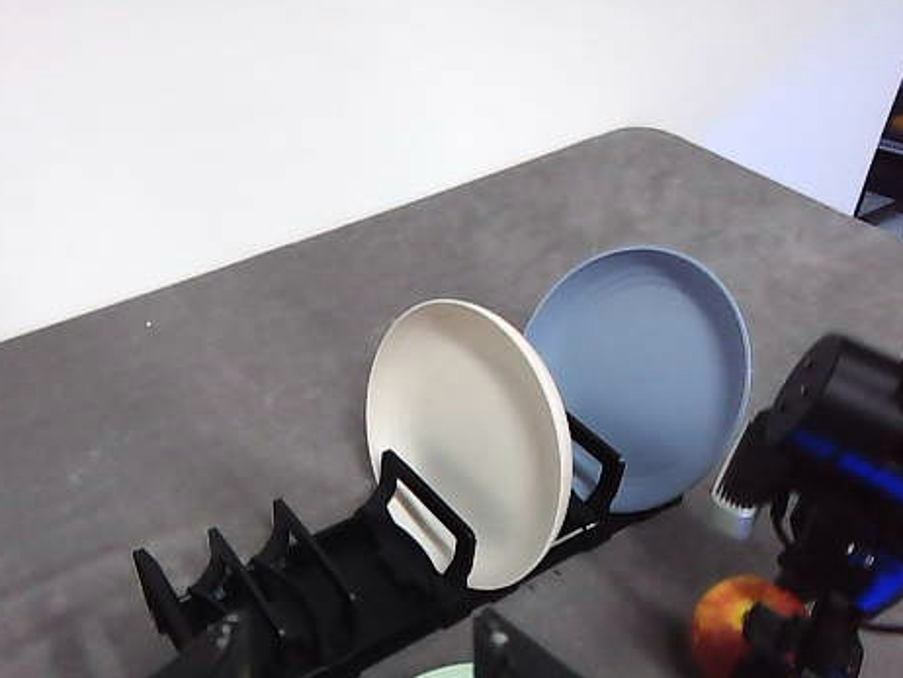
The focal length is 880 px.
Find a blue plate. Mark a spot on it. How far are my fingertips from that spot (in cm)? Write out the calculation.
Where the fingertips would meet: at (361, 641), depth ≈ 13.3 cm
Blue plate: at (642, 333), depth ≈ 67.0 cm
Forward = object depth - fingertip depth = 67.0 - 13.3 = 53.7 cm
Right of the fingertips ≈ 21.1 cm
Down from the fingertips ≈ -12.5 cm
Distance = sqrt(forward^2 + right^2 + down^2) = sqrt(53.7^2 + 21.1^2 + (-12.5)^2) = 59.0 cm
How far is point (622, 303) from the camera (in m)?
0.679
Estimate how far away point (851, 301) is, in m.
0.877
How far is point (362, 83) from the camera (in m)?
0.932
